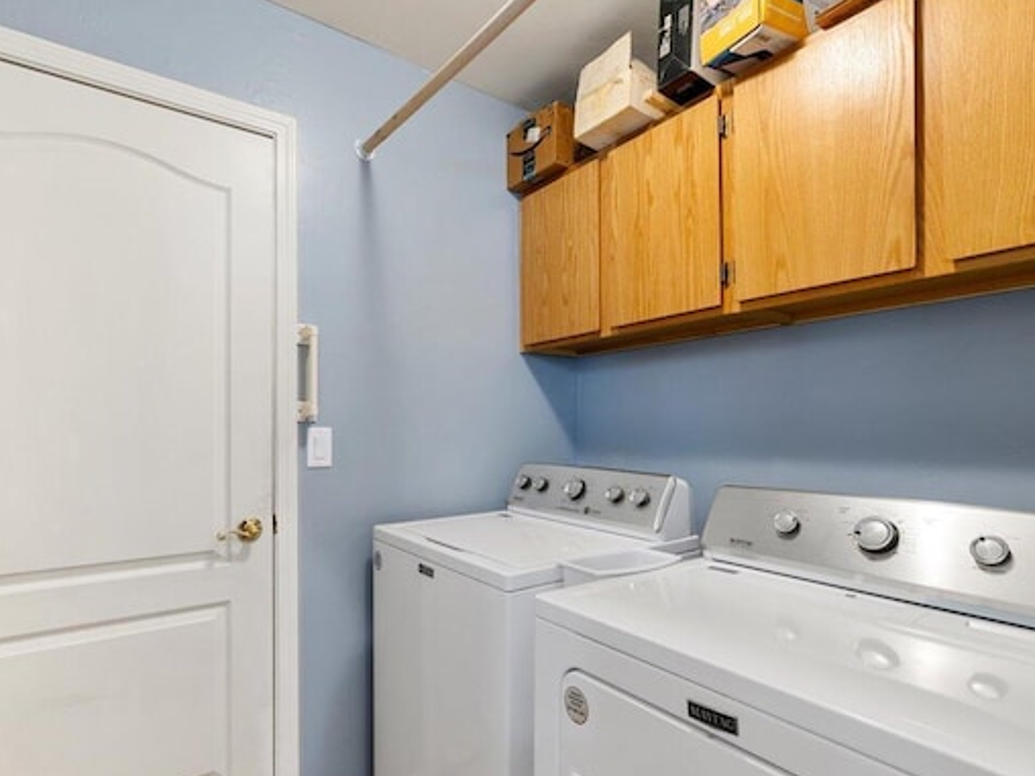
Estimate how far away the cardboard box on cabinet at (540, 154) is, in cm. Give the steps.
Edge pixels: (570, 105), (510, 192)
Physical size ≈ 38.7 cm
Size in the image = √((570 − 510)² + (192 − 105)²) = 106 px
Focal length ≈ 560 px
Distance from the camera = focal length × physical size ÷ size in the image = 560 × 38.7 ÷ 106 = 204.5 cm
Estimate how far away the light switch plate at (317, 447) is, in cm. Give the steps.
Edge pixels: (319, 425), (318, 468)
Physical size ≈ 13.5 cm
Size in the image = √((319 − 318)² + (468 − 425)²) = 43 px
Distance from the camera = focal length × physical size ÷ size in the image = 560 × 13.5 ÷ 43 = 175.8 cm
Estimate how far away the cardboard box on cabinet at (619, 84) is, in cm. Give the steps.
Edge pixels: (573, 123), (655, 76)
Physical size ≈ 28.8 cm
Size in the image = √((655 − 573)² + (123 − 76)²) = 95 px
Distance from the camera = focal length × physical size ÷ size in the image = 560 × 28.8 ÷ 95 = 169.8 cm
